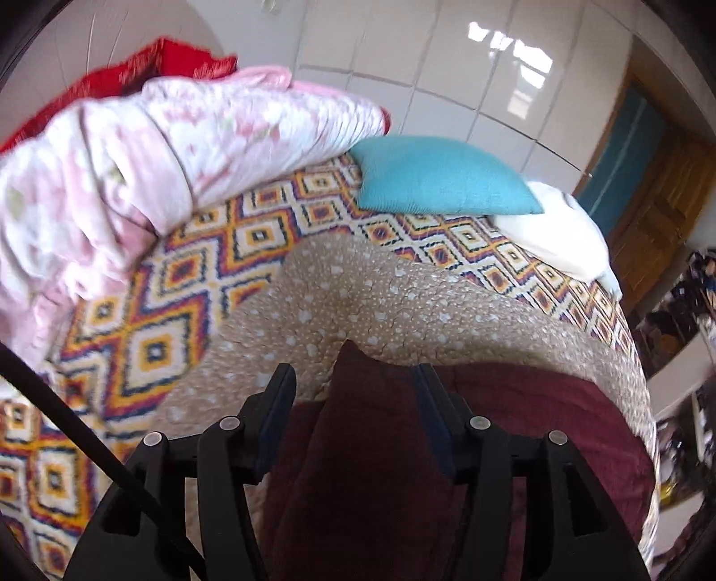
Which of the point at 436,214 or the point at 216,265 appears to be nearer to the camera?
the point at 216,265

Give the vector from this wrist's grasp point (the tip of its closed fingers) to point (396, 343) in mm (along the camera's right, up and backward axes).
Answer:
(50, -20, -204)

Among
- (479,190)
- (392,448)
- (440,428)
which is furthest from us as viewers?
(479,190)

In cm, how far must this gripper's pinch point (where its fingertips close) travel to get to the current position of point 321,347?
18.4

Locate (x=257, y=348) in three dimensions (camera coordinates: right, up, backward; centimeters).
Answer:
(-10.8, -5.5, -28.8)

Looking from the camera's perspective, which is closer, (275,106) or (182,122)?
(182,122)

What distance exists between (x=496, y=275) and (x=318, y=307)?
0.369 m

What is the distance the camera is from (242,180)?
0.438 meters

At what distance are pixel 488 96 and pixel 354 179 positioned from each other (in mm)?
1348

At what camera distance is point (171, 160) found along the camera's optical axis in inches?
11.40

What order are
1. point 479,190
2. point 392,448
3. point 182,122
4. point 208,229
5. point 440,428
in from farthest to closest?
point 479,190 → point 208,229 → point 182,122 → point 392,448 → point 440,428

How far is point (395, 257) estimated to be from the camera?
44.8 cm

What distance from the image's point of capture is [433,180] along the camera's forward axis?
50.2 cm

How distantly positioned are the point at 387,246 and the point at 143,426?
1.481 ft

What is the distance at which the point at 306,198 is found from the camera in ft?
1.772

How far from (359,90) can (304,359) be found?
5.951ft

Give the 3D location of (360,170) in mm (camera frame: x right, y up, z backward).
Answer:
(11, 345, -688)

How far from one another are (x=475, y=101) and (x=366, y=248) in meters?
1.547

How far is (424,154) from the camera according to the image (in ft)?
1.726

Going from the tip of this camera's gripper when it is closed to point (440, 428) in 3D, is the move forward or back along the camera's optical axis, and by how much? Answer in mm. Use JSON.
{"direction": "back", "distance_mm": 50}

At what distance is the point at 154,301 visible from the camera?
29.8 centimetres

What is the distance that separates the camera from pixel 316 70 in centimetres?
137.3

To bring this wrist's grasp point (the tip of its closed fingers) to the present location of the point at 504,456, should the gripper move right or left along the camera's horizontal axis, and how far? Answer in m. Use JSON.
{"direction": "right", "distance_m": 0.042}

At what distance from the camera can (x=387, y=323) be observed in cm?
35.2

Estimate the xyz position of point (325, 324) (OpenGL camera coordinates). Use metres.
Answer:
(-0.037, -0.031, -0.332)

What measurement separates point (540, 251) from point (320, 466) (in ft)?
2.225
